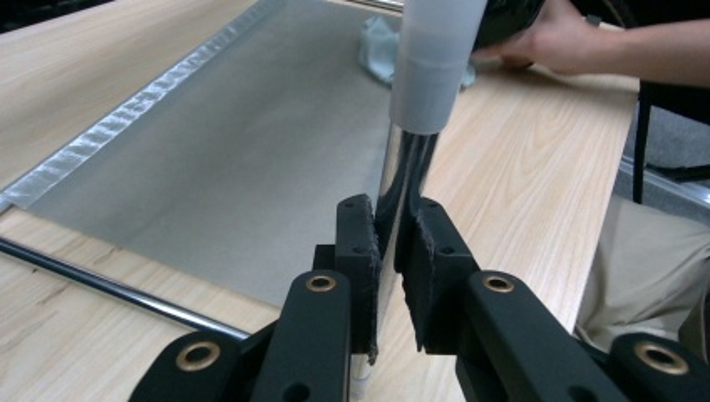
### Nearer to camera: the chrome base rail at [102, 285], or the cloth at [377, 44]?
It looks like the chrome base rail is nearer.

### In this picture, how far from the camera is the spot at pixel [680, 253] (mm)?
Close to 353 mm.

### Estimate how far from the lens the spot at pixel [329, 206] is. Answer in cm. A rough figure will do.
It's roughly 27 cm from the lens.

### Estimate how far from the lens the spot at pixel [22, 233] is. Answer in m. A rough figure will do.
About 0.24 m.

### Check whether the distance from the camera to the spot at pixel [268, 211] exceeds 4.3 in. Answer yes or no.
Yes.

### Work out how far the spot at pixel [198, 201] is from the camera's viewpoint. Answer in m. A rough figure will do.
The depth is 0.27 m.

